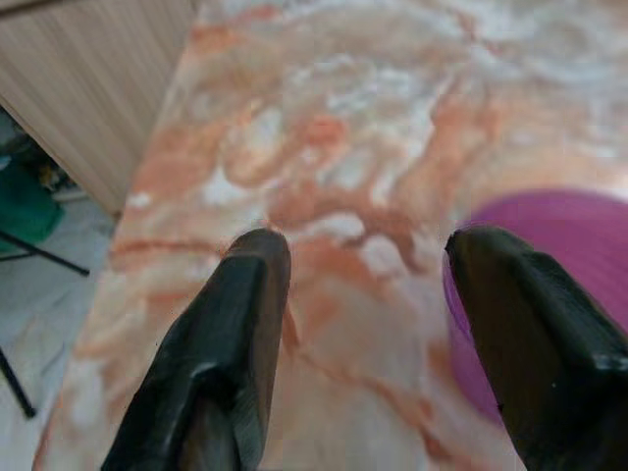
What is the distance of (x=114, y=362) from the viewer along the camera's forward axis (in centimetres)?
23.2

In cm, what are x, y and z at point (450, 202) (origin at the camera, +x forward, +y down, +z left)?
(25.6, -2.1, -8.7)

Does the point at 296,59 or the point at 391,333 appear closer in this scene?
the point at 391,333

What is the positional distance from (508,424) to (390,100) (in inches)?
11.88

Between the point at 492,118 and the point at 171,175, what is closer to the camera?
the point at 492,118

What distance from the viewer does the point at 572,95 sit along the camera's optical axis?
0.296 meters

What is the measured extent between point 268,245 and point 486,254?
0.048 meters

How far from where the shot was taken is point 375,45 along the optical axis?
1.305ft

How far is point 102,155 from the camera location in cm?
116.5

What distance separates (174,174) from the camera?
13.02 inches

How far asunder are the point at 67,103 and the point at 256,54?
83.8 centimetres

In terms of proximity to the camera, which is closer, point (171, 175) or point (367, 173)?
point (367, 173)

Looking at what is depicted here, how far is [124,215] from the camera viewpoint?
31.1 cm

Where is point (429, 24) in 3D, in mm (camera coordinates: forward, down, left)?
(404, -218, -116)

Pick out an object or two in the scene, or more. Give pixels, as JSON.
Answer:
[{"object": "purple cup", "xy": [591, 250]}]

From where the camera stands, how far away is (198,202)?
0.997 ft

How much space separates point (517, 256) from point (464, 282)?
0.022m

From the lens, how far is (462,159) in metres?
0.277
